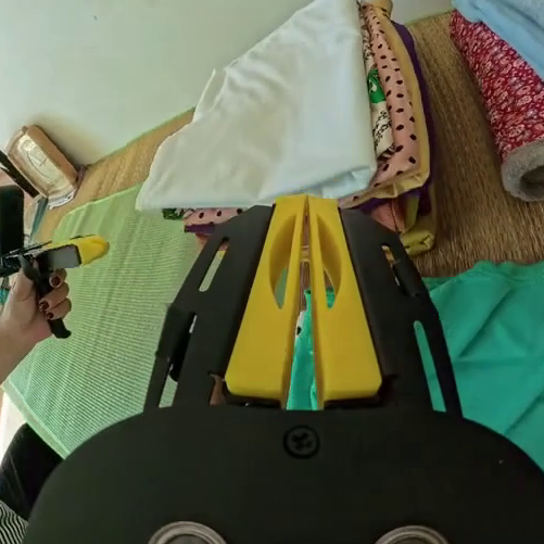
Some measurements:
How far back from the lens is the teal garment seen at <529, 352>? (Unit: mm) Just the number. 231
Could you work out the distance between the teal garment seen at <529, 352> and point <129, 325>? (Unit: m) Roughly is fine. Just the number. 0.79
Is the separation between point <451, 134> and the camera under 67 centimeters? yep
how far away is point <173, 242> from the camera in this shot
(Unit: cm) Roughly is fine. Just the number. 75
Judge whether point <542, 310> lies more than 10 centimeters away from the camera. yep
